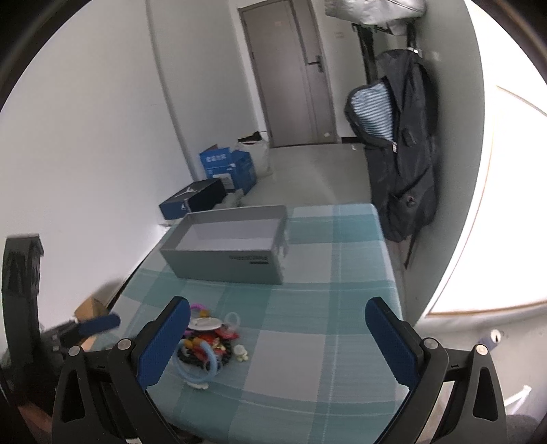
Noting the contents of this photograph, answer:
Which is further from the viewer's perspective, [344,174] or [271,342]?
[344,174]

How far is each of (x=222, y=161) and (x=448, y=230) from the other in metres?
1.35

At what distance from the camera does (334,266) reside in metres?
0.27

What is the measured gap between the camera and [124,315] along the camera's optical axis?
0.26 m

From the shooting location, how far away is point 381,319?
85 mm

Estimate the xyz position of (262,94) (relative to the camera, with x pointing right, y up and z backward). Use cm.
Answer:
(-19.9, 166.8, -206.5)

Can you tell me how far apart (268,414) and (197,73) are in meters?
1.90

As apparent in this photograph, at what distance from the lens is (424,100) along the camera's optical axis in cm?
28.0

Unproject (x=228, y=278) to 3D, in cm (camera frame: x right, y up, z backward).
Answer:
(-7.2, -5.9, -28.4)

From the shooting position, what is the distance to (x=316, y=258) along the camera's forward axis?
29.4 centimetres

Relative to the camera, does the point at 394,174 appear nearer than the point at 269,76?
Yes

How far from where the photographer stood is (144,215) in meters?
0.99

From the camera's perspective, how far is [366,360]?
167 mm

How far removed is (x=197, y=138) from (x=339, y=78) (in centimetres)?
160.6

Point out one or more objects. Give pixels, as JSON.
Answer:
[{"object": "grey box", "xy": [227, 249]}]

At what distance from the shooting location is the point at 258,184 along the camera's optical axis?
63.43 inches

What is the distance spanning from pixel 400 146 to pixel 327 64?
82.13 inches

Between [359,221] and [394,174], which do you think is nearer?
[359,221]
